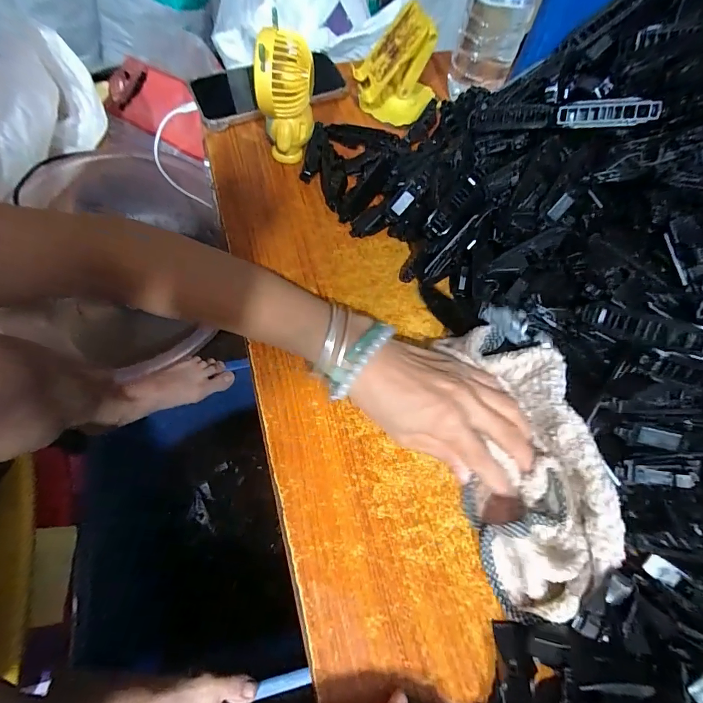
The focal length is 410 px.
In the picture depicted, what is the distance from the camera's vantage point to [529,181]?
1.127 ft

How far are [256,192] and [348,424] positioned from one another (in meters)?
0.25

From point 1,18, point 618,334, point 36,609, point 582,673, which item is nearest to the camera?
point 582,673

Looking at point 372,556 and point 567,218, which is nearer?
point 372,556

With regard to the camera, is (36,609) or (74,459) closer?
(36,609)

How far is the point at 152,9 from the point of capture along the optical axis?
85.6 cm

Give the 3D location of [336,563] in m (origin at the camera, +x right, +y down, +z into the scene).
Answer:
(-0.010, 0.138, 0.270)

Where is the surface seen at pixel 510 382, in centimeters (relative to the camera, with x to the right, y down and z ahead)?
(11.5, 2.2, 29.9)

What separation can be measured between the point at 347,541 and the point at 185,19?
1094 mm

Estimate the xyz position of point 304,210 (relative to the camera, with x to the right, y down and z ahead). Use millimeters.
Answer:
(-46, -137, 389)

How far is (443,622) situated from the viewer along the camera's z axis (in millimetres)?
262

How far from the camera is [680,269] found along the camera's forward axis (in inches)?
11.02

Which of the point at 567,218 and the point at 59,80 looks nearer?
the point at 567,218

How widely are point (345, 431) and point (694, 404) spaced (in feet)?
0.72

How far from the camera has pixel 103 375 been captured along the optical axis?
509mm

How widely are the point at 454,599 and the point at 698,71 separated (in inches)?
16.81

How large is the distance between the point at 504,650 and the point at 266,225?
0.36m

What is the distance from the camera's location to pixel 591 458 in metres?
0.25

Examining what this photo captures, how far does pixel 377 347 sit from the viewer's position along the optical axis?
272 mm

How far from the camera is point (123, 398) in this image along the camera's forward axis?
0.52m

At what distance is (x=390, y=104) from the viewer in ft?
1.50

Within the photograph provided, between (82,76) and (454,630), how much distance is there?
91.3cm

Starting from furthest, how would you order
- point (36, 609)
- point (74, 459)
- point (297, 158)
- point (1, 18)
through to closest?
1. point (1, 18)
2. point (74, 459)
3. point (36, 609)
4. point (297, 158)
